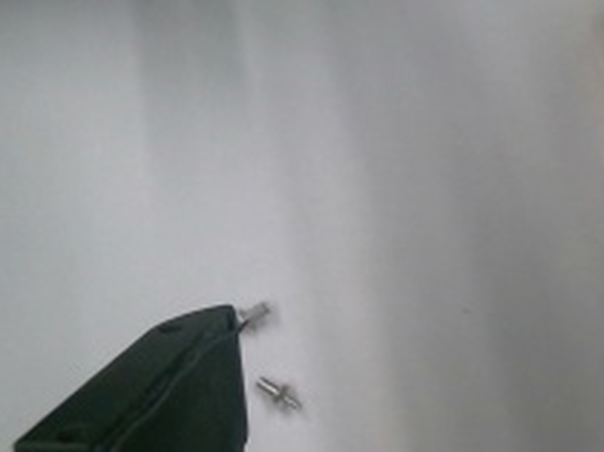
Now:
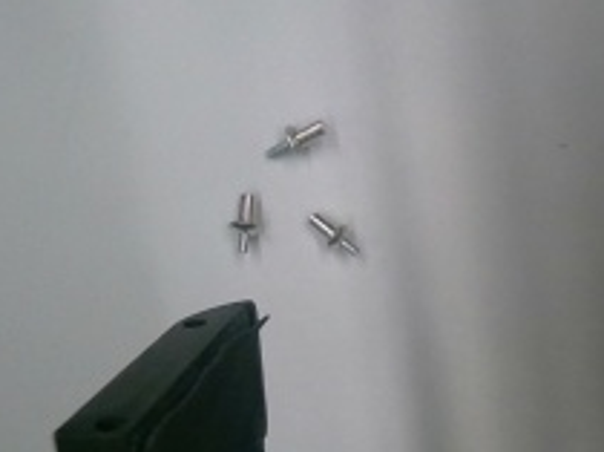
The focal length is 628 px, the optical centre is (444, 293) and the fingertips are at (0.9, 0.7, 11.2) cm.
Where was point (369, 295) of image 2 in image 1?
[311, 440]
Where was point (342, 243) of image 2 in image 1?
[286, 399]
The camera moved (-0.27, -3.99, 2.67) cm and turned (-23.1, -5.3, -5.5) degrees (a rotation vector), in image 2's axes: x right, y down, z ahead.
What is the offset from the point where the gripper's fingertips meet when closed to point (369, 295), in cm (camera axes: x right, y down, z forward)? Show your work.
Match in image 1: (311, 440)
Lens distortion: small
With the camera's turn undone = (311, 440) rotated by (23.1, 5.3, 5.5) degrees = (371, 173)
Parallax in y = 173 - 295 = -122 px
Pixels from centre = 173 - 293 = -120 px
Depth = (focal length * move down - pixels from centre * move ahead) / parallax = (628 * (-3.99) - (-120) * 2.67) / (-122) = (-2505.72 - (-320.4)) / (-122) = -2185.32 / (-122) = 17.9 cm
Right of the camera = (x - centre x) * depth / focal length = (369 - 444) * 17.9 / 628 = -2.1 cm
Down from the camera = (y - centre y) * depth / focal length = (295 - 293) * 17.9 / 628 = 0.1 cm
From the fingertips = (right, down, depth) - fingertips = (-2.1, 0.1, 17.9) - (0.9, 0.7, 11.2) = (-3.0, -0.6, 6.7) cm
Between the fingers? no
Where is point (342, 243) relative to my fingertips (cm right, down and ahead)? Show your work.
Match in image 1: (286, 399)
Lens distortion: small
With the camera's turn undone = (286, 399) rotated by (23.1, 5.3, 5.5) degrees = (348, 130)
Parallax in y = 130 - 243 = -113 px
Pixels from centre = 130 - 293 = -163 px
Depth = (focal length * move down - pixels from centre * move ahead) / parallax = (628 * (-3.99) - (-163) * 2.67) / (-113) = (-2505.72 - (-435.21)) / (-113) = -2070.51 / (-113) = 18.3 cm
Right of the camera = (x - centre x) * depth / focal length = (342 - 444) * 18.3 / 628 = -3.0 cm
Down from the camera = (y - centre y) * depth / focal length = (243 - 293) * 18.3 / 628 = -1.5 cm
From the fingertips = (right, down, depth) - fingertips = (-3.0, -1.5, 18.3) - (0.9, 0.7, 11.2) = (-3.9, -2.2, 7.1) cm
Between the fingers? no
